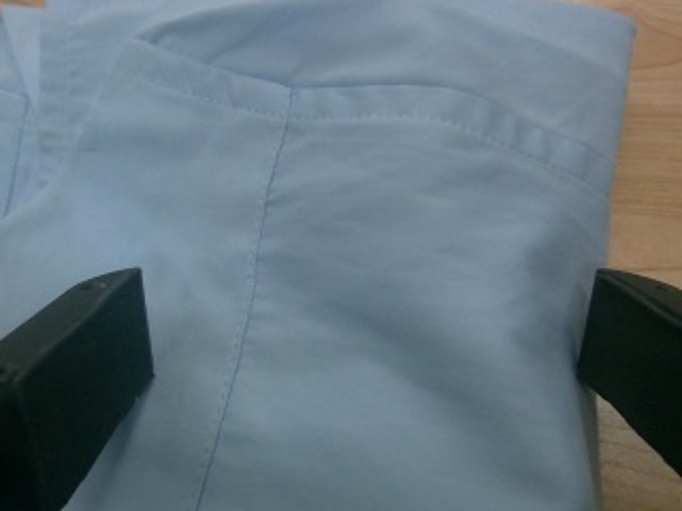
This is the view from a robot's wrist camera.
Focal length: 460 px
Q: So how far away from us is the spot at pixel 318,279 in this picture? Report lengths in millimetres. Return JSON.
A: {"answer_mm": 95}
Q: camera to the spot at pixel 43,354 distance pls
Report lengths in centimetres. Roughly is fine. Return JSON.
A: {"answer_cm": 6}
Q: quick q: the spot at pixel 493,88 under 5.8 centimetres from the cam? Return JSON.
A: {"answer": false}
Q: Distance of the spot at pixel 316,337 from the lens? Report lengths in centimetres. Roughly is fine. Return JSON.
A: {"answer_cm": 9}
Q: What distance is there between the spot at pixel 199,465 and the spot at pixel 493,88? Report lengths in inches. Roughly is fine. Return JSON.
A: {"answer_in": 4}
